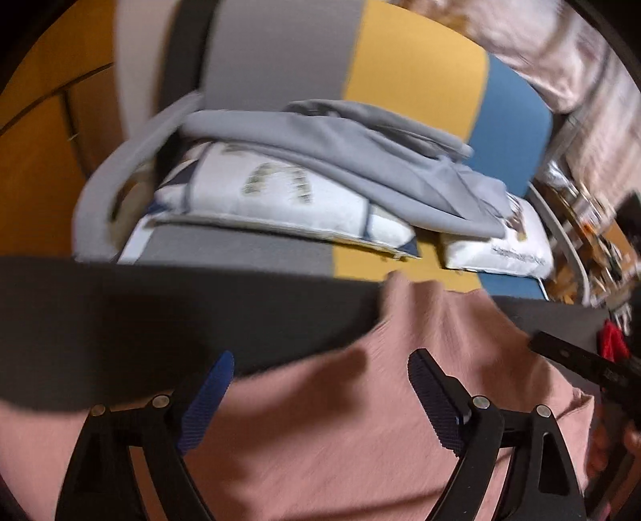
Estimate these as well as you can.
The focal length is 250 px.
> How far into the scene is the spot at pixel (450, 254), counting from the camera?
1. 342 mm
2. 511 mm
2.
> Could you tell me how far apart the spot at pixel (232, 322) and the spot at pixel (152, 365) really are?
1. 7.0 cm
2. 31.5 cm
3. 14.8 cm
1.
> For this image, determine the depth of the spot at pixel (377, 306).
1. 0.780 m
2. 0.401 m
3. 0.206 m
3.
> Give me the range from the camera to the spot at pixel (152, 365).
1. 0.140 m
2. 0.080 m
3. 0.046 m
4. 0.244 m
1.
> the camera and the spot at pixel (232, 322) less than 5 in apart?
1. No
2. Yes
1.
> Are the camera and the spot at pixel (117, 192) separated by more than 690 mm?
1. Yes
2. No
2.
